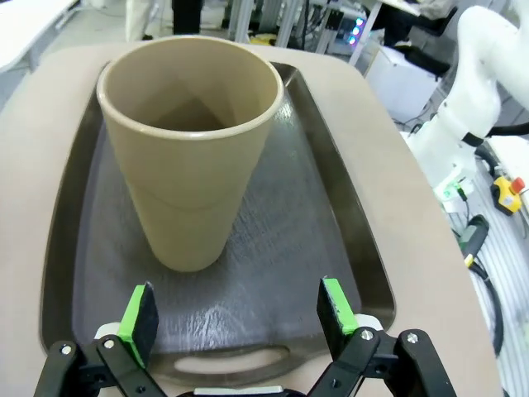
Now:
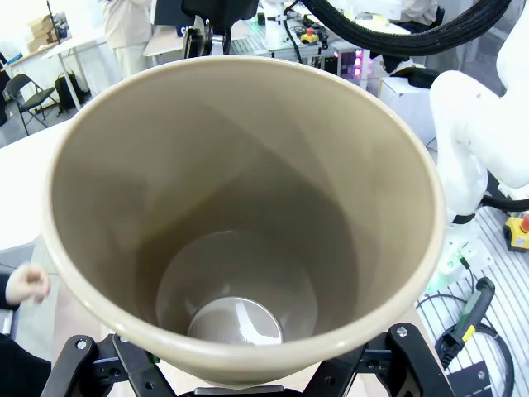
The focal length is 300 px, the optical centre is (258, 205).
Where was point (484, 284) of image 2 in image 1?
[479, 221]
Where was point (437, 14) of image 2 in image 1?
[451, 12]
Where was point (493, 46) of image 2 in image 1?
hidden
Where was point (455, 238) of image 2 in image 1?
[459, 161]
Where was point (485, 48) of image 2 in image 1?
hidden
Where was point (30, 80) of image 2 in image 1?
out of view
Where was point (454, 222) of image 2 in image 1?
[463, 140]
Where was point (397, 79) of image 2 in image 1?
[394, 51]
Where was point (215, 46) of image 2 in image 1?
out of view
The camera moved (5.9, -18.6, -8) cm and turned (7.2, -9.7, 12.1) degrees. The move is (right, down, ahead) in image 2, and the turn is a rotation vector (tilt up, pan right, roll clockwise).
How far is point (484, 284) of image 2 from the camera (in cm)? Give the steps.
Same point in image 1: (479, 221)
Lens distortion: too large to triangulate
Depth ≈ 50.1 cm
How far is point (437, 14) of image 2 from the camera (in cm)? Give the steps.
Same point in image 1: (451, 12)
Lens distortion: too large to triangulate
Depth ≈ 174.3 cm
